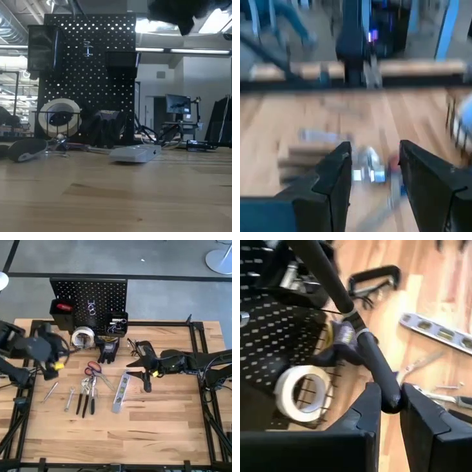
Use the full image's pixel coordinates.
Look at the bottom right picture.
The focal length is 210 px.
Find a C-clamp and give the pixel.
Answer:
(374,280)

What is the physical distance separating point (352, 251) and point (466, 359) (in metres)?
0.459

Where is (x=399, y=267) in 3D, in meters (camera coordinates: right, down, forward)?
(0.122, -0.246, 0.579)

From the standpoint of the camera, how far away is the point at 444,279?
0.529 metres

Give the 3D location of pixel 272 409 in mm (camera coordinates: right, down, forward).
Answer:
(-159, 101, 403)

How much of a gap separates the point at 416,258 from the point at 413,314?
0.610 ft

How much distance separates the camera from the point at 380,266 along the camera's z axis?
0.601 metres

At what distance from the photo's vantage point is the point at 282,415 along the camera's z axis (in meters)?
0.432

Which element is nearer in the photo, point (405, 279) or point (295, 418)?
point (295, 418)

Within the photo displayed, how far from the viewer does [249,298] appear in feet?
1.111

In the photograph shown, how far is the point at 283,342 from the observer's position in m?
0.427

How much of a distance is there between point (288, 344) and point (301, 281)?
144 mm

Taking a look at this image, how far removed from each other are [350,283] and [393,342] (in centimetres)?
21.8

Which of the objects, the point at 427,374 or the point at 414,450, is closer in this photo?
the point at 414,450

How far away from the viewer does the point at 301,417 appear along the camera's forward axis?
41.2cm

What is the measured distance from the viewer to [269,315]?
1.252 ft

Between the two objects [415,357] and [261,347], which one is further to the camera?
[415,357]

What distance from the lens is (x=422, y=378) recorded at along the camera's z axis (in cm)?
46.2

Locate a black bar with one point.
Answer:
(364, 347)
